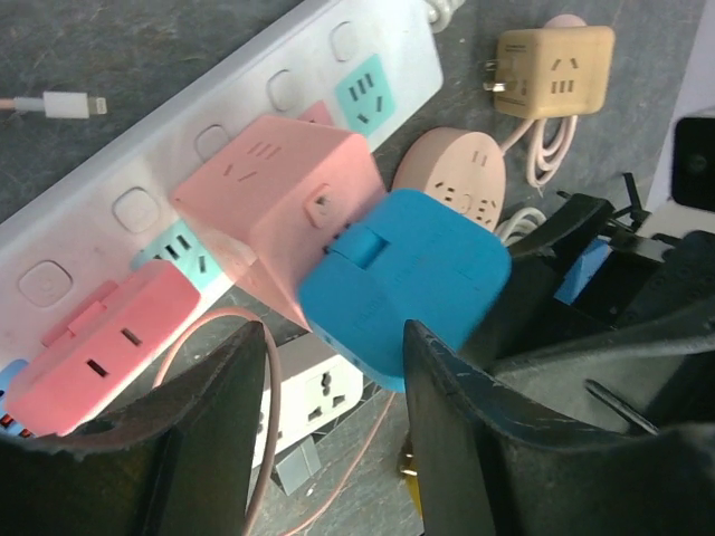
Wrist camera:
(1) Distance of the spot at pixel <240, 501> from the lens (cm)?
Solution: About 10.7 cm
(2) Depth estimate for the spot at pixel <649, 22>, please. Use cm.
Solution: About 54.4 cm
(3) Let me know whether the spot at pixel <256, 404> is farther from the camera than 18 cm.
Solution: Nope
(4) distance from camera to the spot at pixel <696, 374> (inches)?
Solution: About 6.3 in
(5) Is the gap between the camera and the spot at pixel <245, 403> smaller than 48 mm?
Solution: Nope
